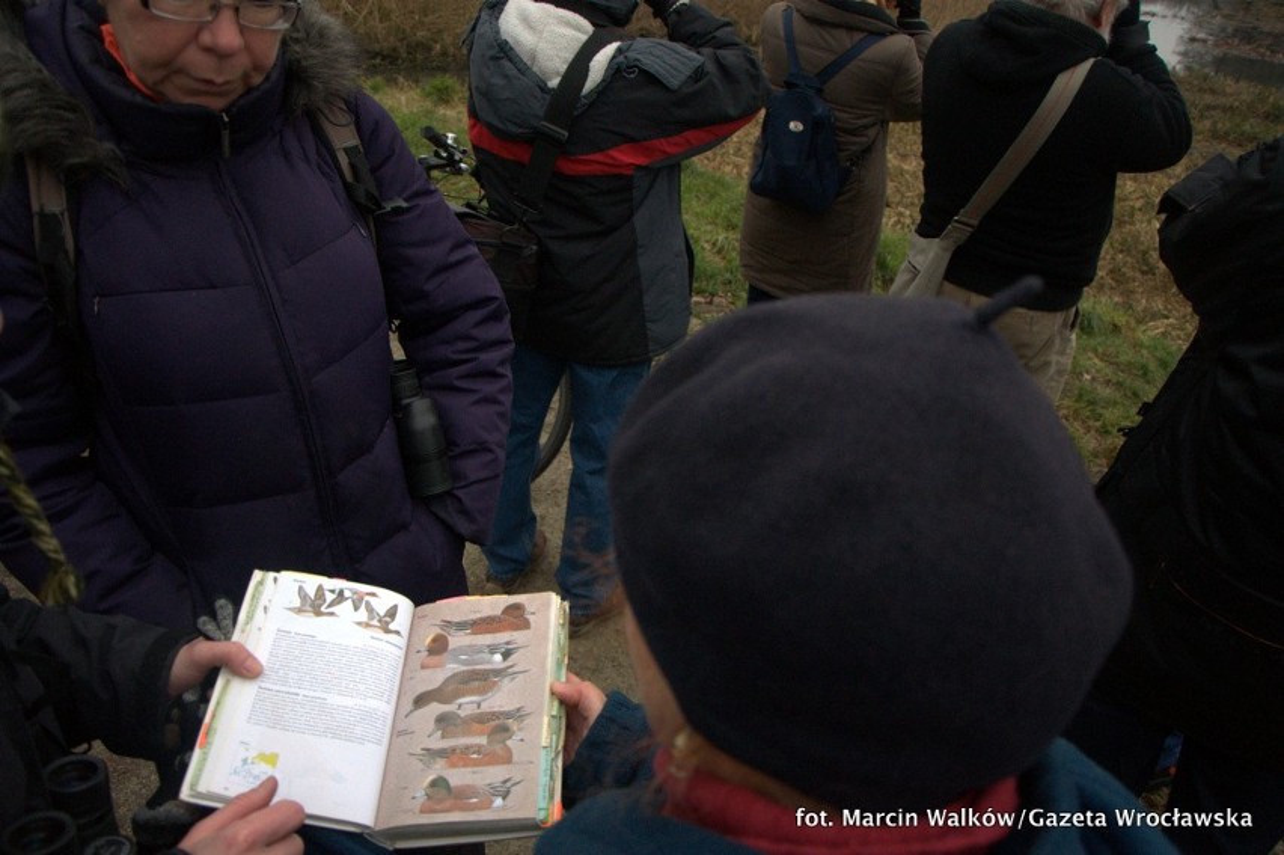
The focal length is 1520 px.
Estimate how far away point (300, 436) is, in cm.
131.6
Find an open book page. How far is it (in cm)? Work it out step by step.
Position in the image: (306, 698)
Endpoints: (279, 795), (348, 584)
Size in pixels = sqrt((348 - 279)^2 + (795 - 584)^2) = 222 px
Real size: about 16.9 cm
Depth = focal length * real size / size in pixels = 1520 * 16.9 / 222 = 115.7 cm
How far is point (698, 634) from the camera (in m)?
0.839
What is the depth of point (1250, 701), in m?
1.443
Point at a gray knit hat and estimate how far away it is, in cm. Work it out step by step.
Position in the image: (862, 549)
Endpoints: (695, 337), (1034, 757)
Size in pixels = sqrt((1034 - 695)^2 + (757 - 337)^2) = 540 px
Real size: about 29.1 cm
Depth = focal length * real size / size in pixels = 1520 * 29.1 / 540 = 81.9 cm
